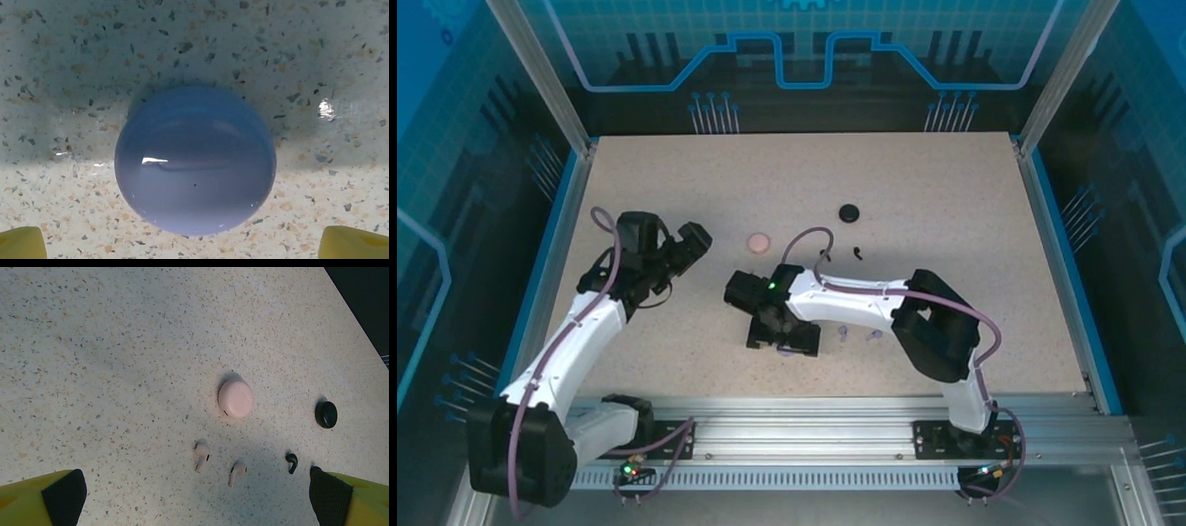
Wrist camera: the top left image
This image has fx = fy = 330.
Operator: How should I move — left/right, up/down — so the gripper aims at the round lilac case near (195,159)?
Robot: right 0.2 in, up 0.8 in
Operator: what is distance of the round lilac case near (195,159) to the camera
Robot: 3.7 in
